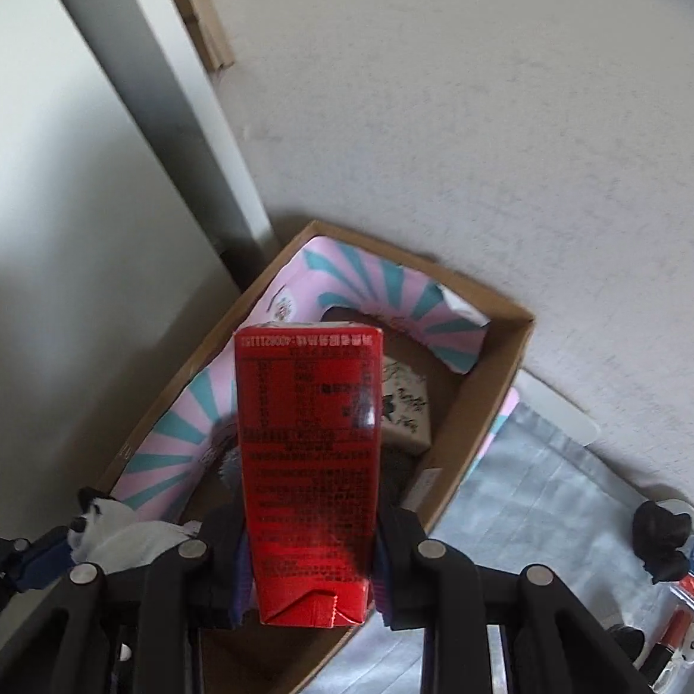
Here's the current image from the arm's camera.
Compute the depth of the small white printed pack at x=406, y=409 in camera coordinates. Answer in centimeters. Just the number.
24.7
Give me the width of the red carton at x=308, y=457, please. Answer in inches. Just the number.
1.2
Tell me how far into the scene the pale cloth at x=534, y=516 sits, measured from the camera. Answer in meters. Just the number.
0.231
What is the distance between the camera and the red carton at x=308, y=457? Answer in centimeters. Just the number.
8.1
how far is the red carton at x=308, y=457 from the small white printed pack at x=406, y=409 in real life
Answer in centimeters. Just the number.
18.0
